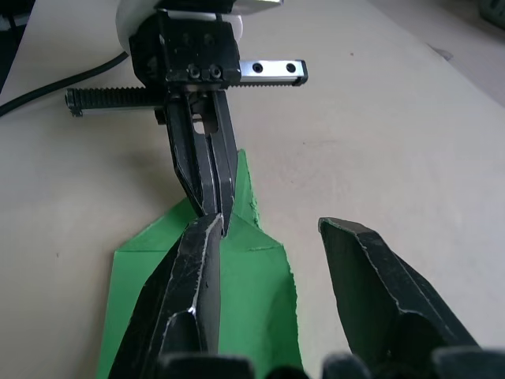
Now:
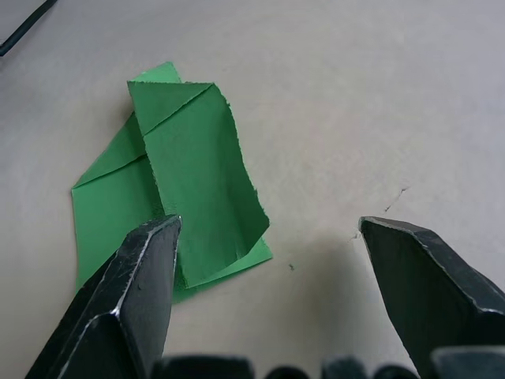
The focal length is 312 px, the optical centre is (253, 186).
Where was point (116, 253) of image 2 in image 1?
on the gripper
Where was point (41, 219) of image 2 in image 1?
[68, 270]
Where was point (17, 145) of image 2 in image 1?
[64, 172]
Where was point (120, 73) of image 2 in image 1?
hidden
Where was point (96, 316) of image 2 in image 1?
on the gripper
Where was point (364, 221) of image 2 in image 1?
on the gripper
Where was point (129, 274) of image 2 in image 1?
on the gripper
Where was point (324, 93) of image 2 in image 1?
hidden
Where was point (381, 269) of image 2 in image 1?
on the gripper
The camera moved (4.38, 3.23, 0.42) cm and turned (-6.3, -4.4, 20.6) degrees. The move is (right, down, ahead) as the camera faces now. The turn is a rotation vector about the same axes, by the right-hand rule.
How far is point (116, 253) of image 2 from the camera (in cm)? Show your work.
In image 1: it moves with the camera, so can't triangulate
Depth by eye: about 7.2 cm
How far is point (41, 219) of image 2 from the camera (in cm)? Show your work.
In image 1: (68, 270)
Lens distortion: small
Corrected for the turn = (68, 270) rotated by (6.3, 4.4, -20.6) degrees = (136, 283)
Disparity in x = 136 - 41 = 95 px
Pixels from centre = 136 - 253 = -117 px
Depth = (focal length * move right - pixels from centre * move ahead) / disparity = (312 * 4.38 - (-117) * 0.42) / 95 = (1366.56 - (-49.14)) / 95 = 1415.7 / 95 = 14.9 cm
